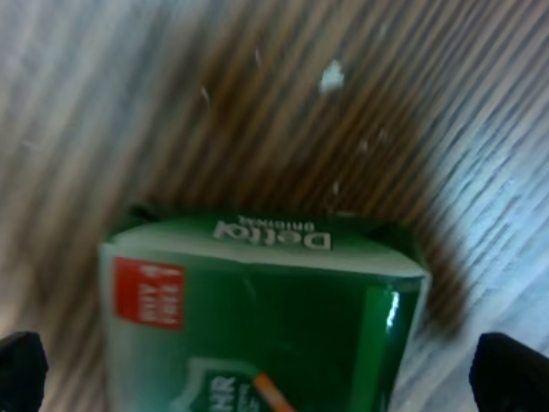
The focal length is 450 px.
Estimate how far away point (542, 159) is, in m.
0.09
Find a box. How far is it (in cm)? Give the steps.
Location: (263, 306)
Edges: (108, 326), (414, 326)
Size in pixels = 414 − 108 = 306 px
Real size ≈ 5.0 cm
Depth = focal length × real size / size in pixels = 450 × 5.0 / 306 = 7.4 cm
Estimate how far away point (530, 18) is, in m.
0.08
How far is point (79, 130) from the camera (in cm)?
8.9
